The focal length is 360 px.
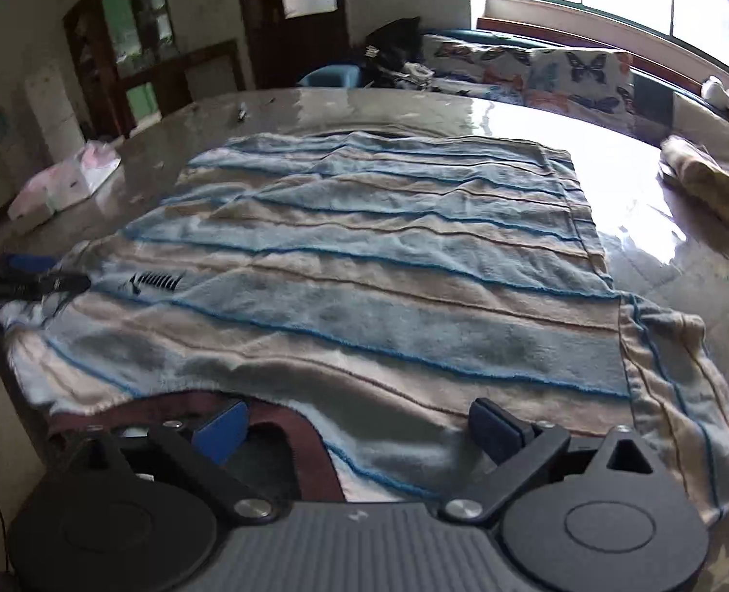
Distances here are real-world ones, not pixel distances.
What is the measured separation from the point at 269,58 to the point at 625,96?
2468 mm

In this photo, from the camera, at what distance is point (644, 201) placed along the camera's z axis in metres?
0.302

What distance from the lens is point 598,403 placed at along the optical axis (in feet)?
0.486

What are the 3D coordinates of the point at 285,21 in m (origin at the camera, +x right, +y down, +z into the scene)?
(-0.579, -2.099, 2.096)

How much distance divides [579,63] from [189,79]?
9.783 feet

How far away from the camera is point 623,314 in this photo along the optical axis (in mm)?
181

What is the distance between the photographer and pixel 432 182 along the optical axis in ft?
1.045

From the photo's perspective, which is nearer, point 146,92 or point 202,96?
point 202,96

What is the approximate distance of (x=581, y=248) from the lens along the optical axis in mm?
231

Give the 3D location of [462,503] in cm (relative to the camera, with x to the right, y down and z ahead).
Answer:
(1.8, 3.8, 5.7)

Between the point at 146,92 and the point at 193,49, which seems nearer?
the point at 193,49

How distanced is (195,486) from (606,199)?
401 mm

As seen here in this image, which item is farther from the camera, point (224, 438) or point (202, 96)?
point (202, 96)

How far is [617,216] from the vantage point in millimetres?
280

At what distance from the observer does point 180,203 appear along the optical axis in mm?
324

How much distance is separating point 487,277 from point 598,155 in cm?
33.4

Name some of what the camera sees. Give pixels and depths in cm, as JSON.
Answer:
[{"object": "towel", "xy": [382, 272], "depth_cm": 23.1}]

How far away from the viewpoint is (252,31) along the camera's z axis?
2.087 meters
